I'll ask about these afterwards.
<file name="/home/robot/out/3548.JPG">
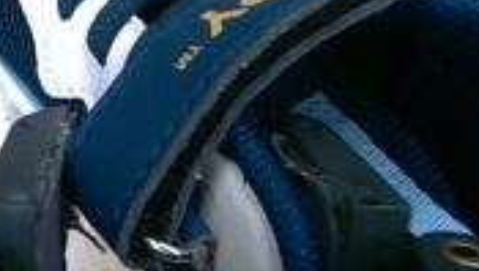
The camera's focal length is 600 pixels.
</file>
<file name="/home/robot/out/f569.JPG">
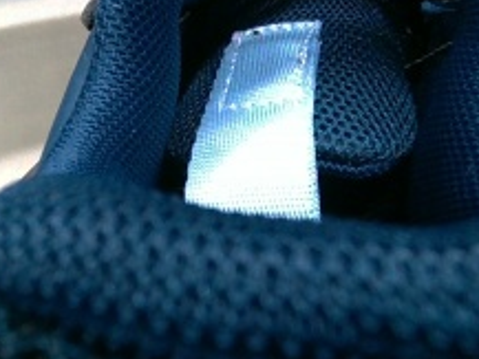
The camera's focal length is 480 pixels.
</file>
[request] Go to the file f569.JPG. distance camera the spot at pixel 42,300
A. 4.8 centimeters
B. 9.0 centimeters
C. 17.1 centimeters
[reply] A
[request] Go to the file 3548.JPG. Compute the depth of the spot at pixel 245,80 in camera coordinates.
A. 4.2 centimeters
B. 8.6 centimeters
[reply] B
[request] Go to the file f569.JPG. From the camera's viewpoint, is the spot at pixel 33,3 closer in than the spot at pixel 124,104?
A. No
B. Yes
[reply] A
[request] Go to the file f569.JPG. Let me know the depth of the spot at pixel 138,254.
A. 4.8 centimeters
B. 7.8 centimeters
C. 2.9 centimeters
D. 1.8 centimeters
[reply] A
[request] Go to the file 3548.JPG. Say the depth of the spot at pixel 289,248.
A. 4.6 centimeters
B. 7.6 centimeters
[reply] B
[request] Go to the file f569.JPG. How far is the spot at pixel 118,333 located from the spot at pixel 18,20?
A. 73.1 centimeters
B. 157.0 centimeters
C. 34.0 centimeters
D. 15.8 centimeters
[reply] C
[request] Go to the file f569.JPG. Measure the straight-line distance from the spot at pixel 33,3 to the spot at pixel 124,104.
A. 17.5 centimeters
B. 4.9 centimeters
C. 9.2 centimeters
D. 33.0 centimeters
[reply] D
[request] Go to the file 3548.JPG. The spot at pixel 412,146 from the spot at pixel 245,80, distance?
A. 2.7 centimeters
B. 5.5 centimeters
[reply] B
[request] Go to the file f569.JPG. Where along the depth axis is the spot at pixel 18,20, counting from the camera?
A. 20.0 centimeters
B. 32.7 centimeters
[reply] B
